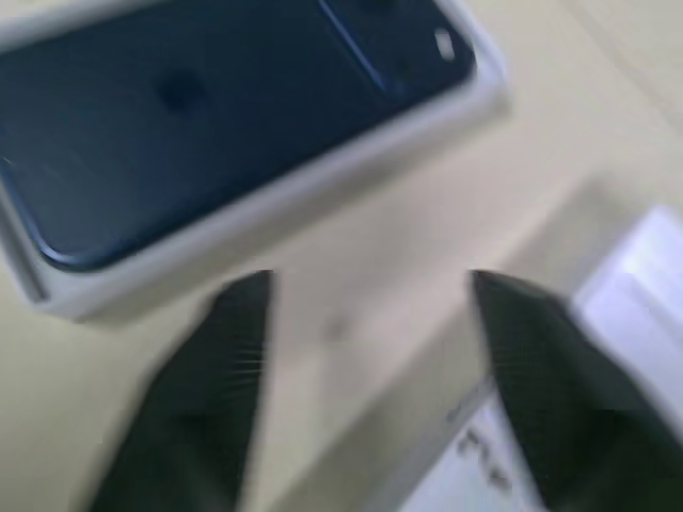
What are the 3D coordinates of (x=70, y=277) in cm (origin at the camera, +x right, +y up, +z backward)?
(-7.8, -0.7, -12.3)

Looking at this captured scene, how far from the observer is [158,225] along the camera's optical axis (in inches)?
4.78

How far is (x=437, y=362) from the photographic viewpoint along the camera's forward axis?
5.66 inches

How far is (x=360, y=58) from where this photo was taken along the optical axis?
0.503 feet

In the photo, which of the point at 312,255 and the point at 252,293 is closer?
the point at 252,293

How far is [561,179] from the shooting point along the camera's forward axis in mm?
176

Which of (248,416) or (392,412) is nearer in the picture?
(248,416)

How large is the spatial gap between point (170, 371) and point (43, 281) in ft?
0.272

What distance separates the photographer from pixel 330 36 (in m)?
0.152

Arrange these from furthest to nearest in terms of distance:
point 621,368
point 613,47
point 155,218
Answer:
point 613,47
point 155,218
point 621,368

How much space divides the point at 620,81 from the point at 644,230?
0.268ft

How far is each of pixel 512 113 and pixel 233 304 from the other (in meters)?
0.155

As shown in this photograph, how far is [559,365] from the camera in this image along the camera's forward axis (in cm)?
6.7

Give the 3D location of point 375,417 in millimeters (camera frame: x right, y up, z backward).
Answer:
(13, -52, -135)

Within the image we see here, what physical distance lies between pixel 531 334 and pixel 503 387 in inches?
0.61

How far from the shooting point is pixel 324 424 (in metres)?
0.132

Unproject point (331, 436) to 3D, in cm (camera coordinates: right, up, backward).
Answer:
(-0.1, -5.7, -13.1)

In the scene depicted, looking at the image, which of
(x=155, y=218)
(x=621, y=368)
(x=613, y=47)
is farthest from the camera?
(x=613, y=47)

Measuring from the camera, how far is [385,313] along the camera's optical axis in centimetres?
14.7

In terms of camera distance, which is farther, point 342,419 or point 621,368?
point 342,419

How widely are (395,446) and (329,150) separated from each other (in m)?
0.100

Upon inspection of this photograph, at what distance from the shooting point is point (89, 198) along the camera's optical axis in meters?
0.118

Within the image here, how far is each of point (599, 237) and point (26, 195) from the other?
0.198 m
